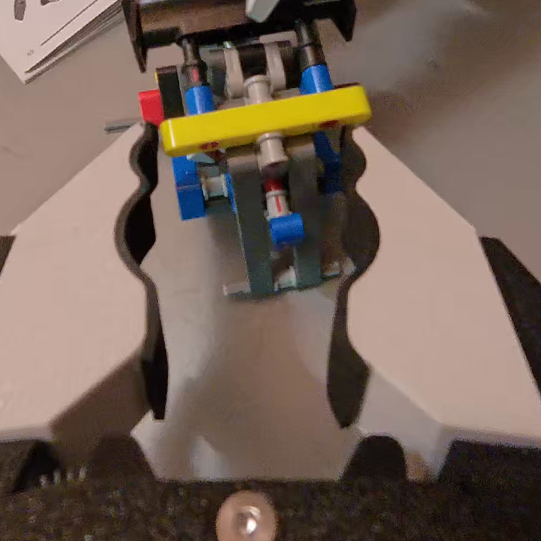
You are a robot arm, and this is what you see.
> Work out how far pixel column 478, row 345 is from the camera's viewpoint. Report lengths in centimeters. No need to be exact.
8 cm
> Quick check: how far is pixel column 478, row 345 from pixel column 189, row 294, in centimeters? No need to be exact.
12 cm
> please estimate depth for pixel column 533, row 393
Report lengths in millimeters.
72 mm
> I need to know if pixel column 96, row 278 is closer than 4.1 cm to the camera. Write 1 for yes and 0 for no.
0
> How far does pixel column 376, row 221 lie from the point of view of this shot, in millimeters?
98 mm
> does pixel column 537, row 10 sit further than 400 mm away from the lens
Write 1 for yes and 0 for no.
0
